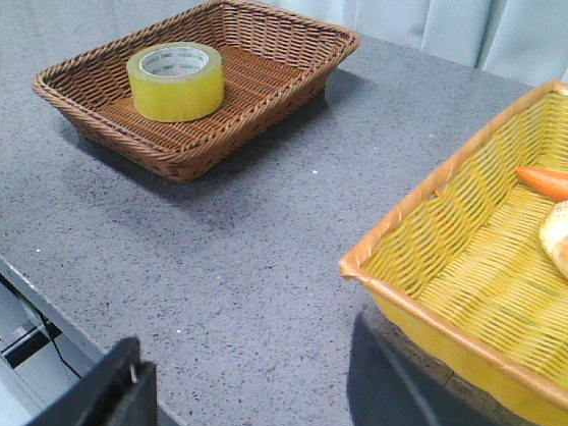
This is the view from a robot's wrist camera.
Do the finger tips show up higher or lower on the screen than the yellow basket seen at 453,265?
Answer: lower
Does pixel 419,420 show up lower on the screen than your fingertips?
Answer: yes
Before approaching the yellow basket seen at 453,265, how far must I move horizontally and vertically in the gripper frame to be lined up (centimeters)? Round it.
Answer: 17 to the right, 10 down
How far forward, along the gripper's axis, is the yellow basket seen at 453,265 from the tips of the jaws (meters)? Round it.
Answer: 0.29
